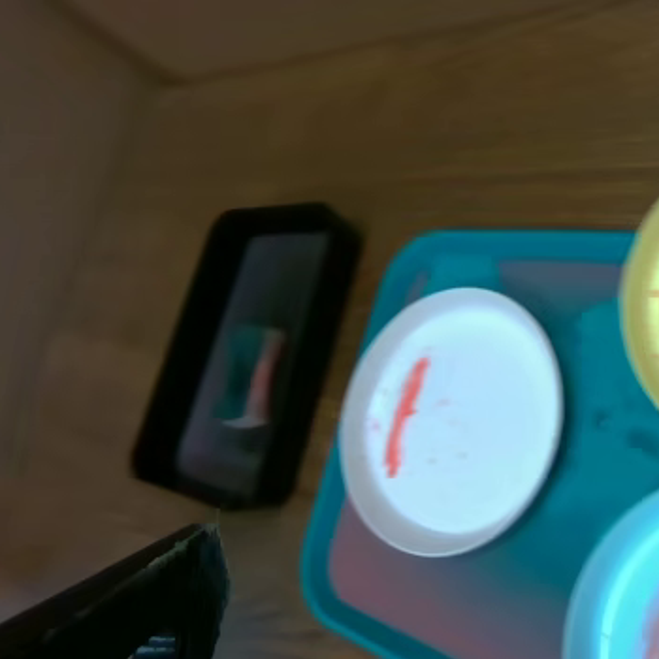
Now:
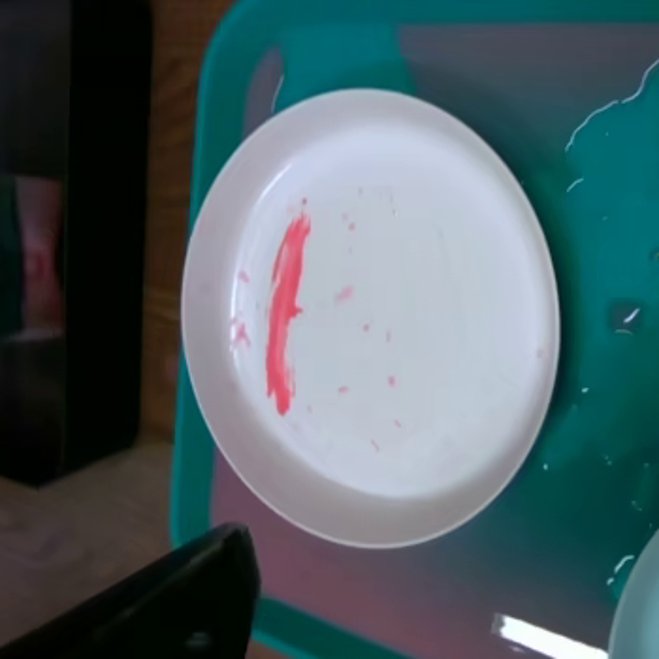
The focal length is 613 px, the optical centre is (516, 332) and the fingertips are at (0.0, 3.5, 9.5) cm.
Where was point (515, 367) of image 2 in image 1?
[534, 449]
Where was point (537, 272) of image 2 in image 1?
[553, 391]
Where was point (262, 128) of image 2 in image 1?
[411, 306]
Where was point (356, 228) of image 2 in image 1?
[456, 365]
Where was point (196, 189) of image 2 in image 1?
[365, 340]
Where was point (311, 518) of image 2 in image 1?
[395, 539]
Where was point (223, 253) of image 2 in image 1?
[374, 377]
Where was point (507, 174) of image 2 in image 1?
[542, 335]
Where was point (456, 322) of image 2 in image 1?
[505, 422]
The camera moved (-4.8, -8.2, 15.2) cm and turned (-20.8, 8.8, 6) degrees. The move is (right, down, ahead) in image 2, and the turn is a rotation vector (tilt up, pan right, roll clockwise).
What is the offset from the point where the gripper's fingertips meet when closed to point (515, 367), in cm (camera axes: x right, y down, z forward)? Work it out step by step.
Match in image 1: (534, 449)
Lens distortion: small
With the camera's turn undone = (534, 449) rotated by (20.8, -8.8, -6) degrees = (439, 226)
Disparity in y = 226 - 367 = -141 px
Pixels from centre = 226 - 332 = -106 px
Depth = (focal length · move down - pixels from centre · move ahead) / disparity = (613 · (-8.2) - (-106) · 15.2) / (-141) = (-5026.6 - (-1611.2)) / (-141) = -3415.4 / (-141) = 24.2 cm
Right of the camera = (x - centre x) · depth / focal length = (515 - 516) · 24.2 / 613 = 0.0 cm
Down from the camera = (y - centre y) · depth / focal length = (367 - 332) · 24.2 / 613 = 1.4 cm
Offset = (right, down, depth) - fingertips = (0.0, 1.4, 24.2) - (0.0, 3.5, 9.5) = (0.0, -2.1, 14.7) cm
Between the fingers? no
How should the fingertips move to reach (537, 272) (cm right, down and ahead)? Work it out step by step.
Match in image 1: (553, 391)
Lens distortion: small
With the camera's turn undone = (553, 391) rotated by (20.8, -8.8, -6) degrees = (452, 165)
Disparity in y = 165 - 272 = -107 px
Pixels from centre = 165 - 332 = -167 px
Depth = (focal length · move down - pixels from centre · move ahead) / disparity = (613 · (-8.2) - (-167) · 15.2) / (-107) = (-5026.6 - (-2538.4)) / (-107) = -2488.2 / (-107) = 23.3 cm
Right of the camera = (x - centre x) · depth / focal length = (537 - 516) · 23.3 / 613 = 0.8 cm
Down from the camera = (y - centre y) · depth / focal length = (272 - 332) · 23.3 / 613 = -2.3 cm
Offset = (right, down, depth) - fingertips = (0.8, -2.3, 23.3) - (0.0, 3.5, 9.5) = (0.8, -5.8, 13.8) cm
Between the fingers? no
